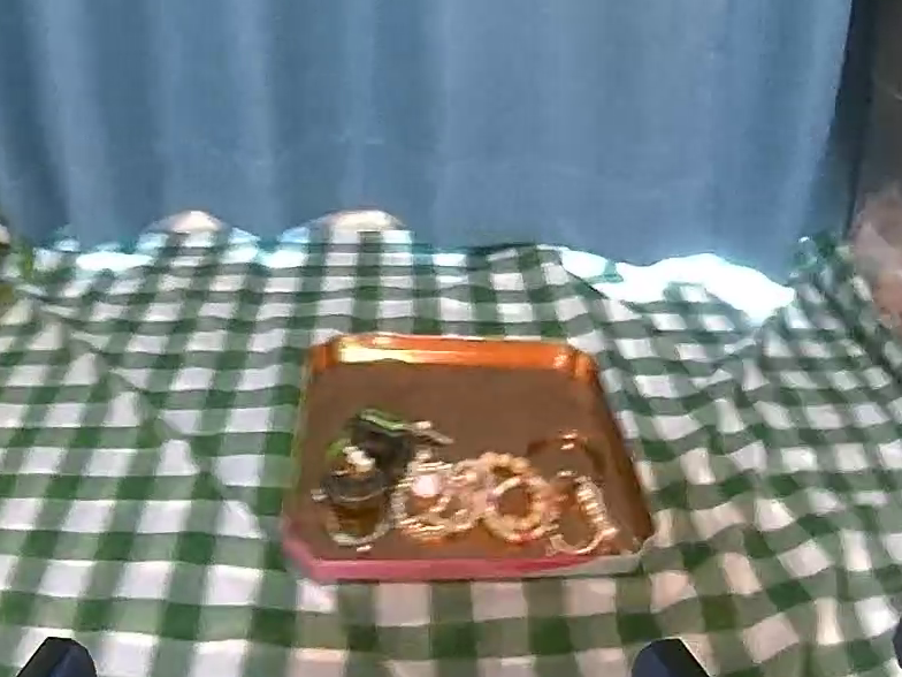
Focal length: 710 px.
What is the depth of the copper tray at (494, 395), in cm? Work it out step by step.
Real size: about 26.0 cm
Opposite edges: (293, 457), (629, 457)
Apparent size = 629 - 293 = 336 px
Distance = focal length * real size / apparent size = 710 * 26.0 / 336 = 54.9 cm
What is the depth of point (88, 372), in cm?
61.9
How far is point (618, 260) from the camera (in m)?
0.729
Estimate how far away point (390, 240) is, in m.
0.804
